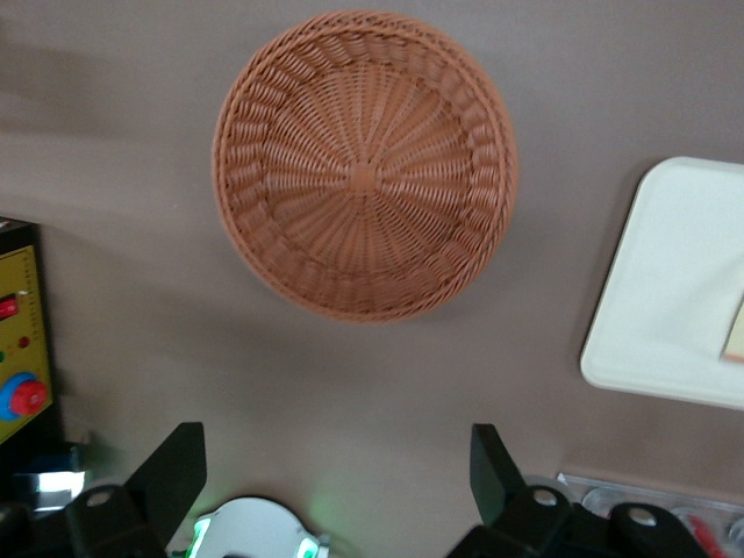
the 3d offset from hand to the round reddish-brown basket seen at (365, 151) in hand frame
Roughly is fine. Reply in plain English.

Move the gripper 0cm to the right, 14cm up and 33cm forward.

